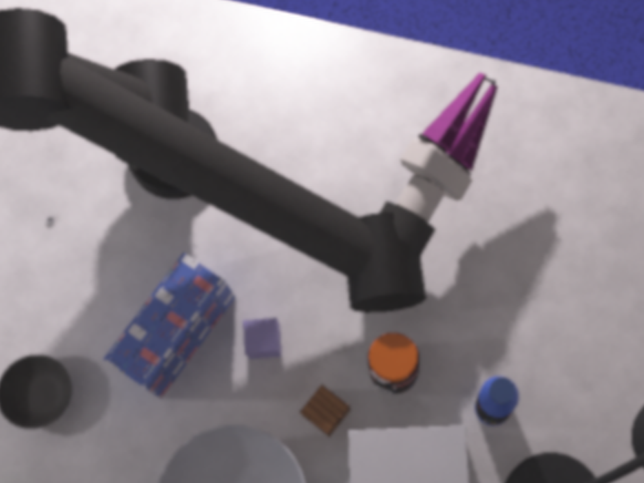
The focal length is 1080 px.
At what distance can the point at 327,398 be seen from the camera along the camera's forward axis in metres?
1.357

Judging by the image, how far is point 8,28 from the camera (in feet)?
3.920

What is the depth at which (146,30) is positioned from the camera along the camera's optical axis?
5.163ft

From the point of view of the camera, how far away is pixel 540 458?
134.1 centimetres

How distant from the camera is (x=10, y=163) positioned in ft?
5.020

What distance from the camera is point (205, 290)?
1.362 metres

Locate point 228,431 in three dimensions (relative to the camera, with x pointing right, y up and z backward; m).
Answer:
(-0.116, -0.238, -1.360)

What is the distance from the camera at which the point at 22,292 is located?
1475 millimetres

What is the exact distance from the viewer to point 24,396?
4.690ft

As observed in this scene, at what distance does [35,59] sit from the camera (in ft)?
3.903
